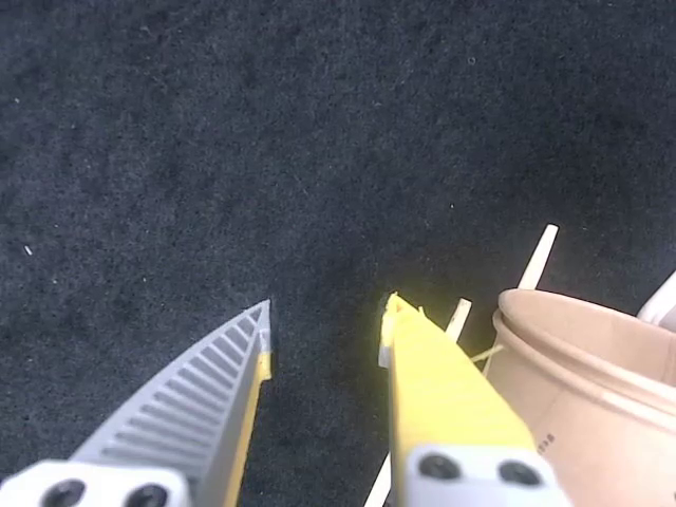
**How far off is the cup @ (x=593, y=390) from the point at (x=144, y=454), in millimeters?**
93 millimeters.

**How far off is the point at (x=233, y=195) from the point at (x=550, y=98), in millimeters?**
115 millimeters.

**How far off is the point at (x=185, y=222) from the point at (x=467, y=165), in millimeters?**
99 millimeters.

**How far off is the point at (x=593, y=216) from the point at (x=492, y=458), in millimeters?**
128 millimeters.

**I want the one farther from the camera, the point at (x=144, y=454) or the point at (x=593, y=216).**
The point at (x=593, y=216).

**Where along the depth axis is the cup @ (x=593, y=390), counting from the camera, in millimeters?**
107 millimeters.

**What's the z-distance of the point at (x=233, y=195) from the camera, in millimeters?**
163 millimeters.

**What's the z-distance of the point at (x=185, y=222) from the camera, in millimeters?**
162 millimeters.

